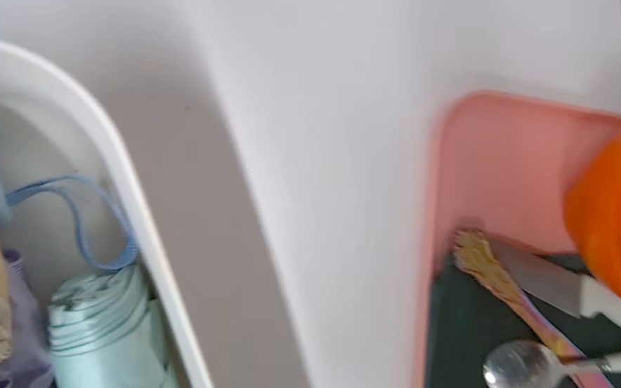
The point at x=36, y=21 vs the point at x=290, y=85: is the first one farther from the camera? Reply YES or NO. NO
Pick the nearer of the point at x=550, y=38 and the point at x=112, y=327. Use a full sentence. Between the point at x=550, y=38 and the point at x=112, y=327, the one that comes first in depth is the point at x=112, y=327.
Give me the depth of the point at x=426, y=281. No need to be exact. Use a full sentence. From where the picture was taken, the point at x=426, y=281 is about 293 millimetres away.
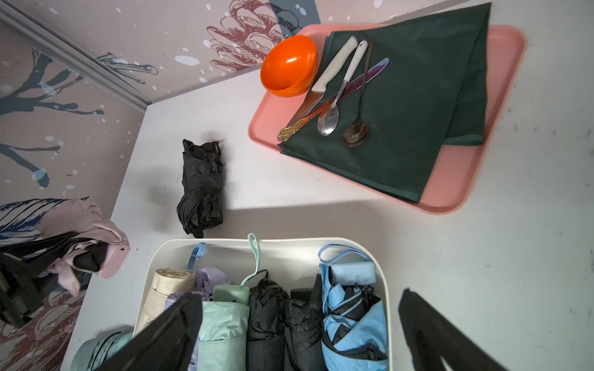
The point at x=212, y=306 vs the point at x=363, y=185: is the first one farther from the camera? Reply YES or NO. NO
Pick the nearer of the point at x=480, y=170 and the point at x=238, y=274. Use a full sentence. Between the point at x=480, y=170 and the point at x=238, y=274, the one that comes first in depth is the point at x=480, y=170.
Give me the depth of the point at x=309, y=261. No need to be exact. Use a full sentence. From where the picture was taken, the point at x=309, y=261 is about 311 millimetres away.
